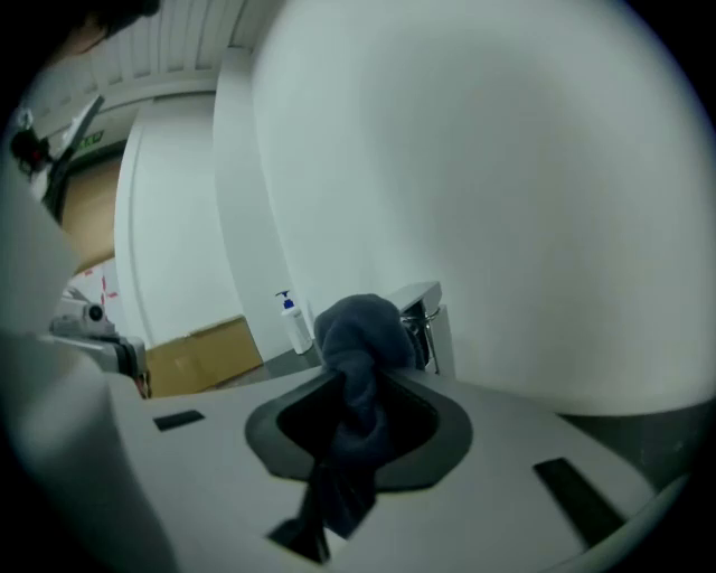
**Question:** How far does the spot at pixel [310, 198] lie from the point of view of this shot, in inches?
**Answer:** 14.7in.

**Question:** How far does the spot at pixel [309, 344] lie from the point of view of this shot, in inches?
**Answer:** 20.6in.

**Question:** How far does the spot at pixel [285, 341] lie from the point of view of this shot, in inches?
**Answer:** 22.8in.

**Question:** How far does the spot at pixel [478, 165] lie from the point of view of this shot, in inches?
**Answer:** 5.0in.

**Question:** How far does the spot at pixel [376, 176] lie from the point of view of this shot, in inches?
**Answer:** 8.8in.

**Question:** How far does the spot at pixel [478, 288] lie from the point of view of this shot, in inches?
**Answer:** 6.5in.

